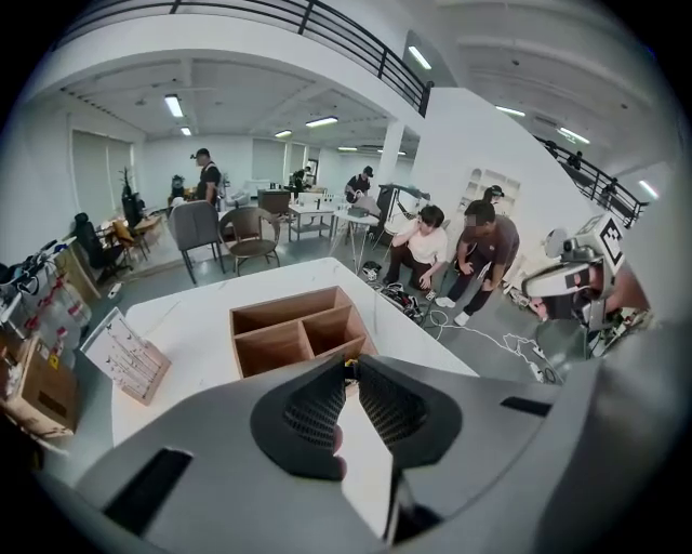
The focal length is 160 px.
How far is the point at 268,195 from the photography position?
355.9 cm

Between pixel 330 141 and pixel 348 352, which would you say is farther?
pixel 330 141

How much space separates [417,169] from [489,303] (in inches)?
123.06

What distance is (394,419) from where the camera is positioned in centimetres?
6.2

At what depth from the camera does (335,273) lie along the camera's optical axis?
0.558m

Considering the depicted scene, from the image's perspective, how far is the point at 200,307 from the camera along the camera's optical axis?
31.8 cm

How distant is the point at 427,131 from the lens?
2708mm

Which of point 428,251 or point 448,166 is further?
point 448,166

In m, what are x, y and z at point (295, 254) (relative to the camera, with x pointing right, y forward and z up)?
(-0.768, 2.298, 0.304)

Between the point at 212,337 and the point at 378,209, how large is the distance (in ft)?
8.899

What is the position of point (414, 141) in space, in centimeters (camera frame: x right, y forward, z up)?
(182.1, 357.2, 371.7)

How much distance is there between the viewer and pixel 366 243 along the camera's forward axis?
2844mm

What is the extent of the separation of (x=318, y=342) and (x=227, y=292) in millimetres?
296

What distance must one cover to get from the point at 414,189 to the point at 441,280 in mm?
1539

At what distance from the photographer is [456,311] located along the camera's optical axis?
1761 millimetres

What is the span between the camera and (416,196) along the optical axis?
246.6cm

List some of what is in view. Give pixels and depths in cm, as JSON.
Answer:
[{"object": "box", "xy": [289, 331], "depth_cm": 22.7}]

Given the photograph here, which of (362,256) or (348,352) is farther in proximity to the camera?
(362,256)
